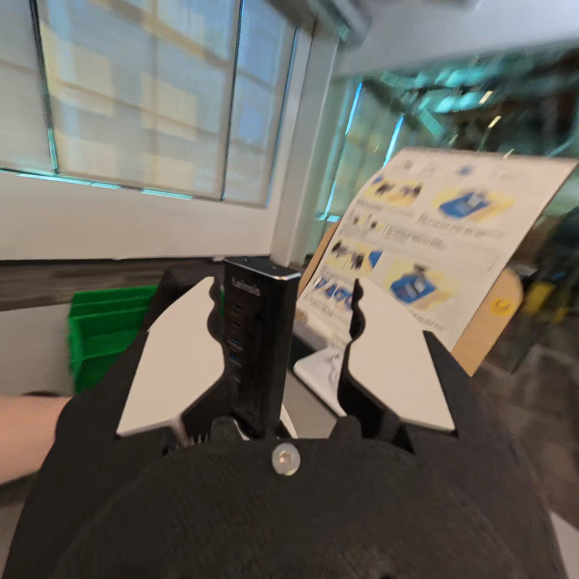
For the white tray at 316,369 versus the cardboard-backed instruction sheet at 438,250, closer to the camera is the cardboard-backed instruction sheet.
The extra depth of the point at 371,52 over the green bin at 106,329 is 207 centimeters.
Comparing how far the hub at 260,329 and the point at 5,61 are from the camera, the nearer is the hub at 260,329.
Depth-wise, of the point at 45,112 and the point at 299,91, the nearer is the point at 45,112.
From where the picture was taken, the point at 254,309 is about 15 centimeters away.
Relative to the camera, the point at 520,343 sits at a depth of 296 centimeters.
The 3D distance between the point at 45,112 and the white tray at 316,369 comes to 282 centimeters.
